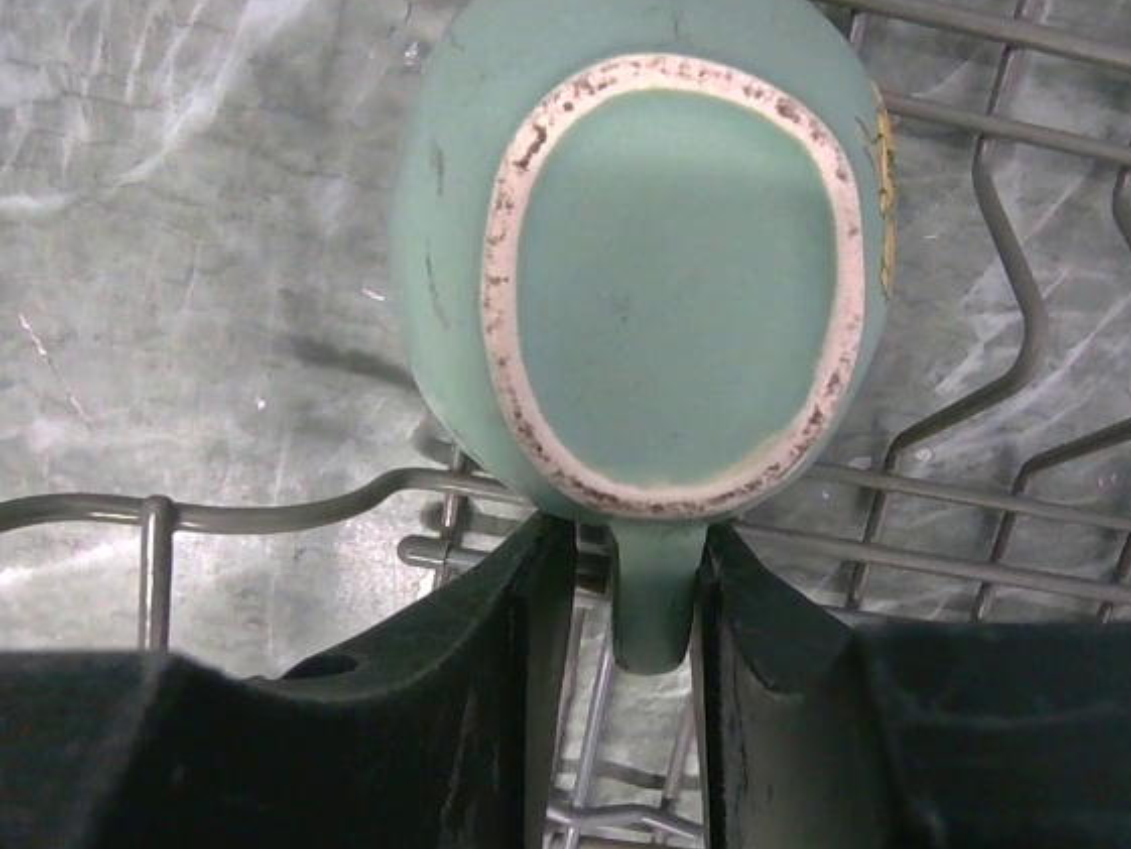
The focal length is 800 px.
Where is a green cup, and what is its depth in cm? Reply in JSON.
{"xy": [642, 236], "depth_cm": 8.4}
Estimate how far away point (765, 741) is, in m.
0.063
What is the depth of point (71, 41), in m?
0.139
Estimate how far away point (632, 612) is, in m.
0.123
